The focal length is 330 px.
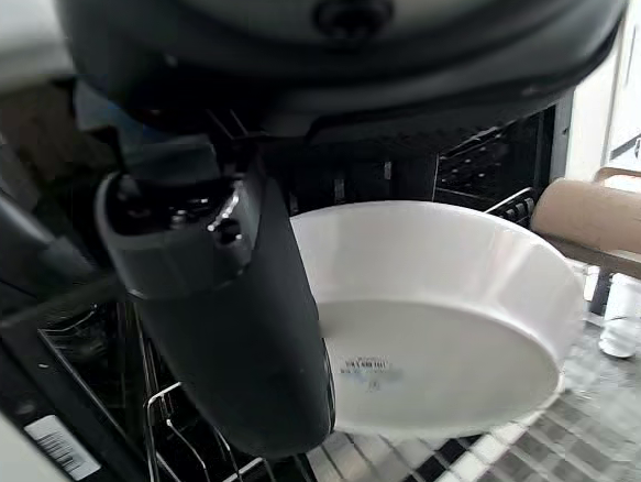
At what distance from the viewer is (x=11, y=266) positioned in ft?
0.57

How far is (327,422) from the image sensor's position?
100 mm

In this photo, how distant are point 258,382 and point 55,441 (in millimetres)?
217

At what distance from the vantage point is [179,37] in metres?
0.04

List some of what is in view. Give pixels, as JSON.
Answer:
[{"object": "white shallow dish", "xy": [441, 332]}]

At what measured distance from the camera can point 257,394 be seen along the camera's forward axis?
0.266 feet

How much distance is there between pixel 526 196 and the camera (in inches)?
15.43

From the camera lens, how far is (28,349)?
0.617 ft

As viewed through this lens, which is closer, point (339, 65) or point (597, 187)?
point (339, 65)

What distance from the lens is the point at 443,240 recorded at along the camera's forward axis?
105 millimetres

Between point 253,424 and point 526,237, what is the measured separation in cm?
10.6

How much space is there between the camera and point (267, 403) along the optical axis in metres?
0.08

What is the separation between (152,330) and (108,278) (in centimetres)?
16.1

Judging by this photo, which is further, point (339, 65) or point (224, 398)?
point (224, 398)

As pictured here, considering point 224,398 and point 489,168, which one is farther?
point 489,168

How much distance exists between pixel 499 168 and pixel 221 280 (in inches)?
15.58

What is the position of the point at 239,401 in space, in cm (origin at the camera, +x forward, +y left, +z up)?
(8.1, 2.0, -3.9)

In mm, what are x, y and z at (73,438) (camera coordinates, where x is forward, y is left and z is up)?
(211, 159, -127)
